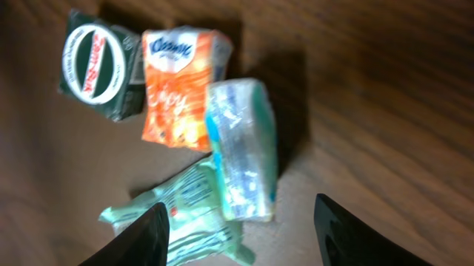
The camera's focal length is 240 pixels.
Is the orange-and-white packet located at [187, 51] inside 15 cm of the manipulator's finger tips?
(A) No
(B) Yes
(B) Yes
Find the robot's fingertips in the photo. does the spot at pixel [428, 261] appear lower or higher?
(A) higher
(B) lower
(B) lower
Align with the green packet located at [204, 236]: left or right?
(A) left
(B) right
(A) left
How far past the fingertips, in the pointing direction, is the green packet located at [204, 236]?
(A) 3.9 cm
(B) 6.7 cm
(A) 3.9 cm
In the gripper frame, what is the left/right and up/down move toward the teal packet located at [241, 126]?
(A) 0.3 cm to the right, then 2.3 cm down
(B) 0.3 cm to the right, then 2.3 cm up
(B) 0.3 cm to the right, then 2.3 cm up
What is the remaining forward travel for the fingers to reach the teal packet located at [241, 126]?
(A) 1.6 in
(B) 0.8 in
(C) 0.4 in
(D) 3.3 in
(A) 1.6 in
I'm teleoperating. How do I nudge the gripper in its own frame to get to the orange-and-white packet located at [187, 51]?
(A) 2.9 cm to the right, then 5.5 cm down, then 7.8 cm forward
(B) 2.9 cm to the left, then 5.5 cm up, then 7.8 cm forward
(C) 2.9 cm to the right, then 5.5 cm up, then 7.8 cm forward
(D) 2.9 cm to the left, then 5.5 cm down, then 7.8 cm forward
(B) 2.9 cm to the left, then 5.5 cm up, then 7.8 cm forward
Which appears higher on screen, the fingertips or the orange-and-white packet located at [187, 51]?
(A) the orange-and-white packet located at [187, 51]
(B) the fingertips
(A) the orange-and-white packet located at [187, 51]
